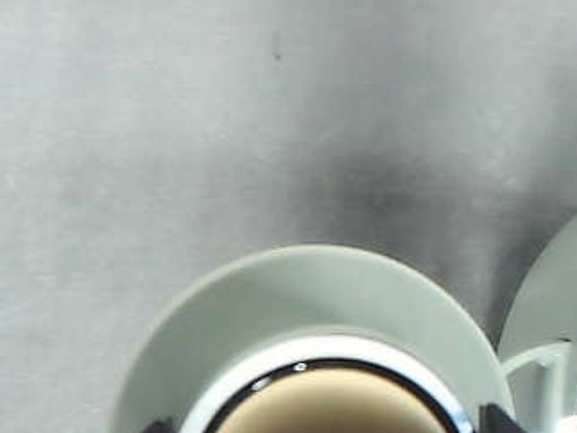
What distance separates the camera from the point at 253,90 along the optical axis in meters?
0.445

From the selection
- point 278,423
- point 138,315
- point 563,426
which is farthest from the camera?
point 138,315

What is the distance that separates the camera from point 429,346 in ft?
0.443

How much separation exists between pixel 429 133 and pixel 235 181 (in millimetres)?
107

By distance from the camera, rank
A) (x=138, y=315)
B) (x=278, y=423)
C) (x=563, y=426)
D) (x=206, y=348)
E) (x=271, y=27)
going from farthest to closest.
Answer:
(x=271, y=27) → (x=138, y=315) → (x=563, y=426) → (x=206, y=348) → (x=278, y=423)

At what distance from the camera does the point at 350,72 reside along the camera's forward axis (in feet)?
1.461

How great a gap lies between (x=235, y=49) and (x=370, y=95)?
78 millimetres

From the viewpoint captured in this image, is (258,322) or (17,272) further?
(17,272)

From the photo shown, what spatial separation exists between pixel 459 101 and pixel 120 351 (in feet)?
0.731

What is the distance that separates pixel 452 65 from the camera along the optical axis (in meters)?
0.444

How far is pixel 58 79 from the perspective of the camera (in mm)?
450

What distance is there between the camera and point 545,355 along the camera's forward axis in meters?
0.295

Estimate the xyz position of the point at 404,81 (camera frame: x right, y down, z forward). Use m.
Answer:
(0.063, -0.074, 0.443)

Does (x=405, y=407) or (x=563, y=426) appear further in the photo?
(x=563, y=426)

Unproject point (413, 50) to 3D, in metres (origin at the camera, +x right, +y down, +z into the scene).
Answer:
(0.068, -0.091, 0.446)

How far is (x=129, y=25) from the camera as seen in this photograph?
0.455 m

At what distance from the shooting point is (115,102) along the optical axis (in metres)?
0.446

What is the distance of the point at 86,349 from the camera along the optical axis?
42.1 centimetres

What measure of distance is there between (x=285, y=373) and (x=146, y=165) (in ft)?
1.110

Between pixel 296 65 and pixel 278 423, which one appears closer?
pixel 278 423

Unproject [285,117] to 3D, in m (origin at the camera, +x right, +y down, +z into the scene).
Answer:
(-0.001, -0.054, 0.442)

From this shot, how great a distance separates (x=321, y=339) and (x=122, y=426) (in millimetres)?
38
